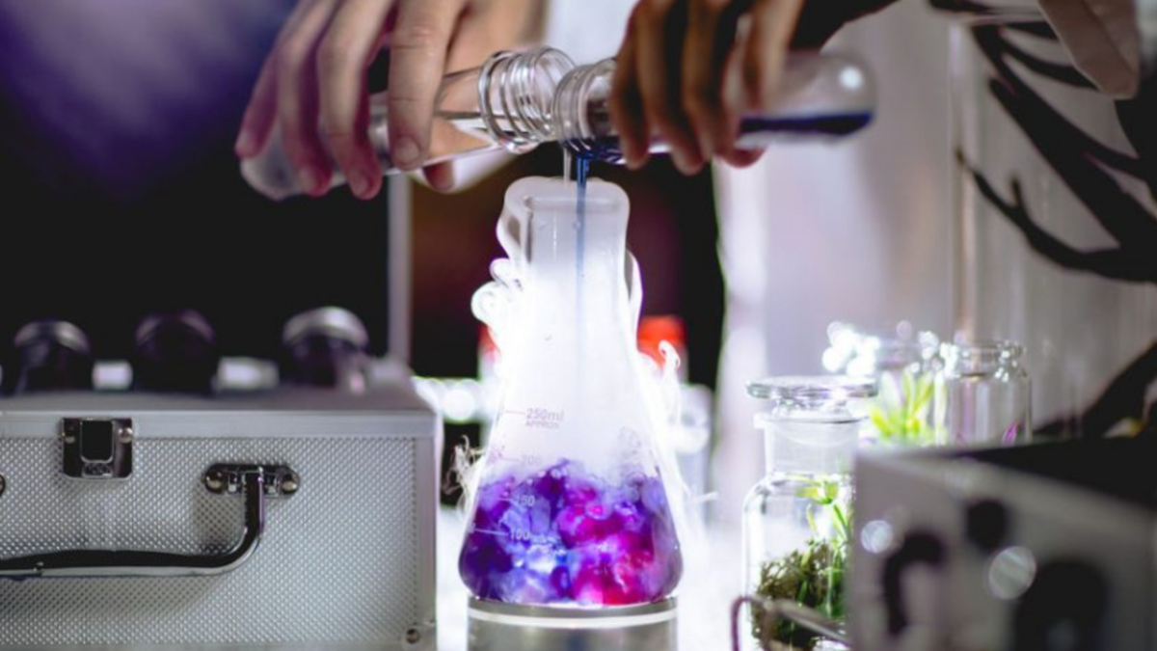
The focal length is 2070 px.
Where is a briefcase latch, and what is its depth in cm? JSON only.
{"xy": [97, 447], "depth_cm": 80.2}
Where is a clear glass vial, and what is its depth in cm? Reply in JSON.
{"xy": [803, 499], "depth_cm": 76.0}
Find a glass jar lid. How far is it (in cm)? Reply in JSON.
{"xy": [812, 388], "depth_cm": 73.5}
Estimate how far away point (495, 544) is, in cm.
72.1
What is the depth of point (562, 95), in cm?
70.5
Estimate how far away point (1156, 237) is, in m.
0.87
